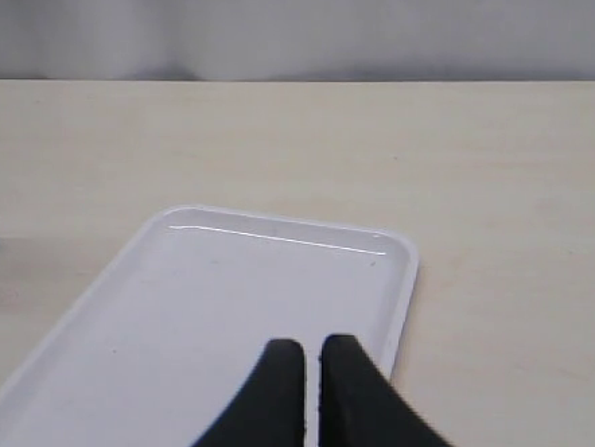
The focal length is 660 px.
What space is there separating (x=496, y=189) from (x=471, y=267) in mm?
104

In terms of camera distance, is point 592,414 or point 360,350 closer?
point 360,350

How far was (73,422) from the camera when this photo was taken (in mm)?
347

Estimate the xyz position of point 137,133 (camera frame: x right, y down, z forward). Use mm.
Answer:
(-150, -84, 626)

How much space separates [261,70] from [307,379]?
636 mm

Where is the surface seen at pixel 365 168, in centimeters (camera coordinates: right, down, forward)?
(5.7, -4.5, 55.5)

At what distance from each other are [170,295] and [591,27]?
0.486 meters

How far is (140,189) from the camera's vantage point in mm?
542

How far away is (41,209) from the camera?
523mm

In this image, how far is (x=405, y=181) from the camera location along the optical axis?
536 mm

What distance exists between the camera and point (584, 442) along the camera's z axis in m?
0.326

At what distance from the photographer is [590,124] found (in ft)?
1.981

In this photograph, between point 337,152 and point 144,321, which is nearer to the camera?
point 144,321

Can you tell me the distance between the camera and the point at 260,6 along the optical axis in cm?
67.1

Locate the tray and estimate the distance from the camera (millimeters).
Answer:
(197,337), 395 millimeters

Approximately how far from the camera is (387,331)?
0.390m

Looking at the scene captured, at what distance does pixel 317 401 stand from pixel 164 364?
274 mm

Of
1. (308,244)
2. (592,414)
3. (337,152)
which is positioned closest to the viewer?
(592,414)
